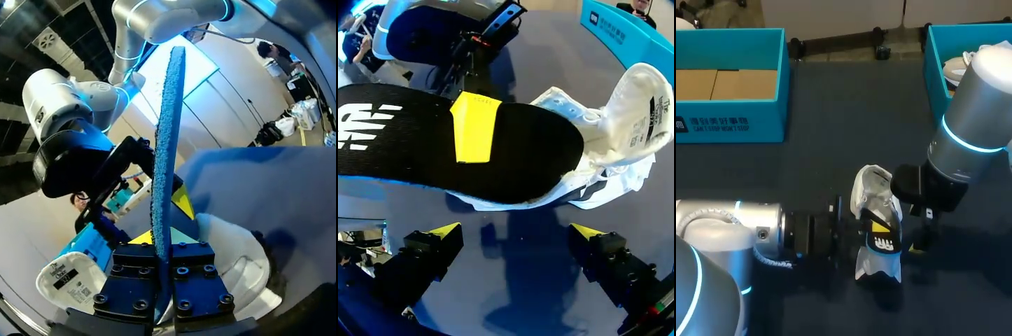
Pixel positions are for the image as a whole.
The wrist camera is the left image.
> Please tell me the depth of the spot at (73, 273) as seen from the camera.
0.11 metres
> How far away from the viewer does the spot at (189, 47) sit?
1.12 metres
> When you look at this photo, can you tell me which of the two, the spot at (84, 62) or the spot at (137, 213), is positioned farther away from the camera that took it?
The spot at (84, 62)
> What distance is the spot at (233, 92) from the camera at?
1.90 metres
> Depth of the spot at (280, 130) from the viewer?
1.59 metres
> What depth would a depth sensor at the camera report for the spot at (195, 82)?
1.34 metres
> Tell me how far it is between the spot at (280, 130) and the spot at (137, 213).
2.08 metres
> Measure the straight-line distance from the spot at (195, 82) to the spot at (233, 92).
0.95 metres
